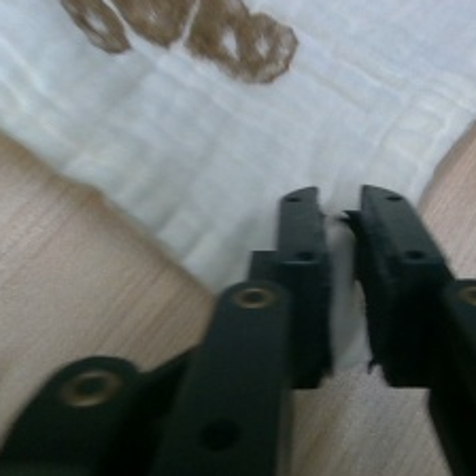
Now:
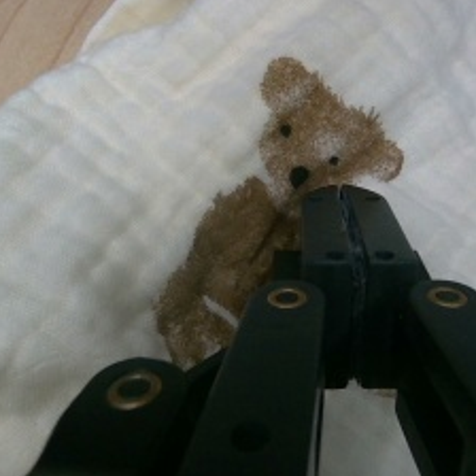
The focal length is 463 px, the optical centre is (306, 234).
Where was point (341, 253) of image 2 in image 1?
on the gripper
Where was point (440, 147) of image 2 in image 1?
out of view
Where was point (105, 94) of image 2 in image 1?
out of view
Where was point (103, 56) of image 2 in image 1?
out of view
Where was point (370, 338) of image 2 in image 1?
moved
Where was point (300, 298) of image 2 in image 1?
on the gripper
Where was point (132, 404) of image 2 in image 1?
on the gripper
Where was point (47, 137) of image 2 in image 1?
out of view
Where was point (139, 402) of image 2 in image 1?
on the gripper
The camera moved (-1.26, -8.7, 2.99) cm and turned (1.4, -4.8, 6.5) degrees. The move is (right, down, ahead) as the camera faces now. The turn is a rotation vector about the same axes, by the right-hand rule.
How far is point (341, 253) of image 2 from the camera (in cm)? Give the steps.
In image 1: it moves with the camera, so can't triangulate
Depth ≈ 8.1 cm
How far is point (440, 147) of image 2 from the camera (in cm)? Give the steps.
In image 1: out of view, so can't triangulate
Depth ≈ 12.2 cm
